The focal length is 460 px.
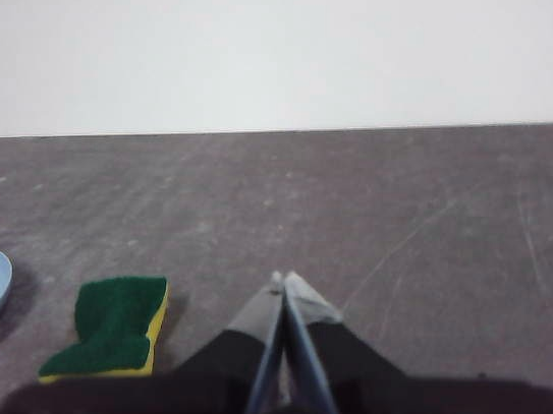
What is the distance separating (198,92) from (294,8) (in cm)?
21.6

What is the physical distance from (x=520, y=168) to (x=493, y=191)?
0.277 ft

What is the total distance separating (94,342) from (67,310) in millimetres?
102

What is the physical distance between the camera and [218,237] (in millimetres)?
490

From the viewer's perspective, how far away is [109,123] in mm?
852

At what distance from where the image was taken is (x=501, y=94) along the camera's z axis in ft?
2.401

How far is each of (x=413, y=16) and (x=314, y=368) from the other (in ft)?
2.368

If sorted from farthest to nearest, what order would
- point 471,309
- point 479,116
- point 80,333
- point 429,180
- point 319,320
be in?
point 479,116
point 429,180
point 471,309
point 80,333
point 319,320

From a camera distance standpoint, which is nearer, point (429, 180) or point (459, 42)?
point (429, 180)

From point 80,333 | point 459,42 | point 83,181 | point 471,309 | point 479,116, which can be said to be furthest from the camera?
point 479,116

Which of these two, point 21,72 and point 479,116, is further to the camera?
point 21,72

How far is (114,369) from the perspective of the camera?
0.295 meters

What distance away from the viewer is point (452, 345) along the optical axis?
32.9 cm

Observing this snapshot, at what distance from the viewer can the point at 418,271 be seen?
410mm

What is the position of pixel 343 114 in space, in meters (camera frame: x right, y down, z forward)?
(0.116, -0.160, 0.784)

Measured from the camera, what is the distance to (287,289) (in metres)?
0.119

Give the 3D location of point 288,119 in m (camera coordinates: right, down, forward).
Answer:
(0.021, -0.154, 0.801)

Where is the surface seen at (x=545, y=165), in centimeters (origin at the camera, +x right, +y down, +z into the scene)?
(34.8, -5.4, 59.0)

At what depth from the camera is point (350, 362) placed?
0.084 meters

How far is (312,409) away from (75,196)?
59.0 cm

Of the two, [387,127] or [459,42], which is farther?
[387,127]

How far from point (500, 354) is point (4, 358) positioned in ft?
1.184

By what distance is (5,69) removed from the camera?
2.723ft
